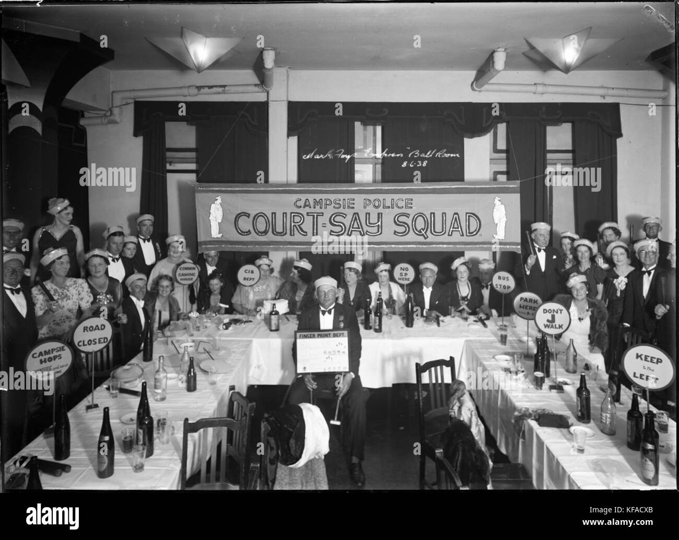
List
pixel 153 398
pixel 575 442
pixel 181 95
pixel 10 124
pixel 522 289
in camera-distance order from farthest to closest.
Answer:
pixel 522 289 → pixel 181 95 → pixel 10 124 → pixel 153 398 → pixel 575 442

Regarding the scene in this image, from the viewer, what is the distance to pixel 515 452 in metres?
2.75

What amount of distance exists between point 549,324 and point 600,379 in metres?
0.45

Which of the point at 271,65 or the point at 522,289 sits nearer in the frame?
the point at 271,65

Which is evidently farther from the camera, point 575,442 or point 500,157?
point 500,157

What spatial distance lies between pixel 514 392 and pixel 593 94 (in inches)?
96.7

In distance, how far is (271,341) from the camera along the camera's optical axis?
3951mm

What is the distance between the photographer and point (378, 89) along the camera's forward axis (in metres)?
3.87

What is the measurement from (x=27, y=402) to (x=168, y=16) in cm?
265

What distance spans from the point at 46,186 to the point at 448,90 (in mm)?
3175

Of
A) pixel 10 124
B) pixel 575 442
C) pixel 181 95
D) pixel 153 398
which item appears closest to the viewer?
pixel 575 442

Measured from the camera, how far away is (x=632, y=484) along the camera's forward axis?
6.78 feet

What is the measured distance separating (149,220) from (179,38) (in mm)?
1678

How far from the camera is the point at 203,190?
14.6 ft

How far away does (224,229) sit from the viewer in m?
4.55

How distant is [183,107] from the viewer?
12.7ft

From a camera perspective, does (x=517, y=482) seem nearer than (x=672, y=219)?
Yes

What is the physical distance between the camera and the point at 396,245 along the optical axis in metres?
4.50

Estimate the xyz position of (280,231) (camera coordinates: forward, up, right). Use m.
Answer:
(4.48, 0.36, -0.55)

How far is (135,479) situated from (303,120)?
2866 mm

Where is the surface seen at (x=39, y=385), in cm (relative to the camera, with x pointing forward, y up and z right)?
(311, -75, -195)

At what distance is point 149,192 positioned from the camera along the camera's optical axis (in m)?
4.22
